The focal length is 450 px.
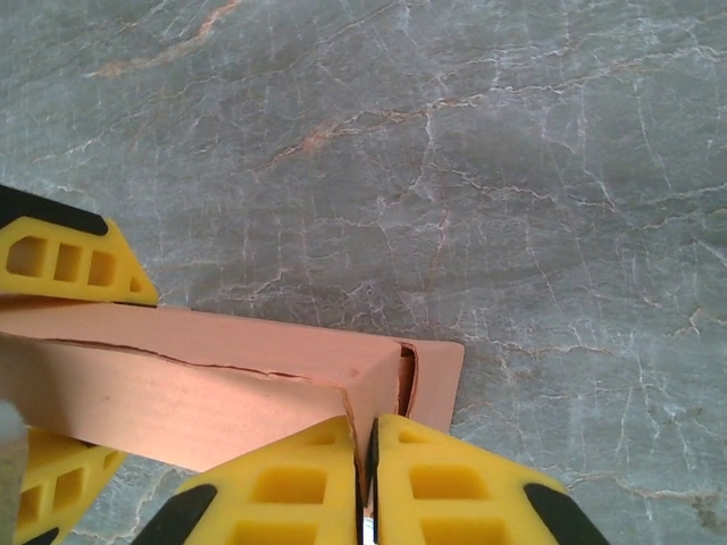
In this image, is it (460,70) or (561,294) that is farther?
(460,70)

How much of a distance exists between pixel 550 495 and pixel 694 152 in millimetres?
185

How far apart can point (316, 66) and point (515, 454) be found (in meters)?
0.22

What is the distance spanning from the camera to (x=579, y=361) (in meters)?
0.19

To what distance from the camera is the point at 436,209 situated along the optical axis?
0.21 metres

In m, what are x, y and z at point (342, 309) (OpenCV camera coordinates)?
(-0.013, 0.020, 0.222)

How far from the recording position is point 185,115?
0.27 meters

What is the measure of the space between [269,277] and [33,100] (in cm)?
23.5

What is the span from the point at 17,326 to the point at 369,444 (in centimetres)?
10.3

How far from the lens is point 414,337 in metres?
0.21

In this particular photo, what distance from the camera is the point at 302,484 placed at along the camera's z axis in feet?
0.23

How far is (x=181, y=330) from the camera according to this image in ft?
0.37

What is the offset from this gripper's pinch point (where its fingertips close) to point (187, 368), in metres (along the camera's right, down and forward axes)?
(-0.040, -0.013, 0.004)

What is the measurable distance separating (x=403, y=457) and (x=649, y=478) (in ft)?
0.51

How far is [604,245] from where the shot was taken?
0.19m

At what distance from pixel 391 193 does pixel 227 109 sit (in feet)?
0.38

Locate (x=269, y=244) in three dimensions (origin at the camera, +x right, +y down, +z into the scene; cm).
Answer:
(-5.3, -1.3, 23.9)

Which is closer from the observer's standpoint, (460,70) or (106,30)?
(460,70)

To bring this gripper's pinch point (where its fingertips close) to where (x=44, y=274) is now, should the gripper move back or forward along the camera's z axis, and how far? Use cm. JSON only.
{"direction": "forward", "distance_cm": 2.6}

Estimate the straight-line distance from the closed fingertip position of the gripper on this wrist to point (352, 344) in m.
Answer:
0.02

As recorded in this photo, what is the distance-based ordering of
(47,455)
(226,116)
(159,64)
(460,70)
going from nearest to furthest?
(47,455), (460,70), (226,116), (159,64)

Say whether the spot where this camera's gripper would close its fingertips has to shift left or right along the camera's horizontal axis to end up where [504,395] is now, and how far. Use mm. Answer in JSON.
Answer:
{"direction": "right", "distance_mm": 60}

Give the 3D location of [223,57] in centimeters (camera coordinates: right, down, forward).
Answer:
(-8.7, -12.8, 26.6)

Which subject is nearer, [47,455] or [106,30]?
[47,455]

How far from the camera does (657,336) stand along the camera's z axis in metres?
0.18

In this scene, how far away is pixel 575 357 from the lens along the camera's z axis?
18.7 centimetres

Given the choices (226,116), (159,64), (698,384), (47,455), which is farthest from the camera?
(159,64)
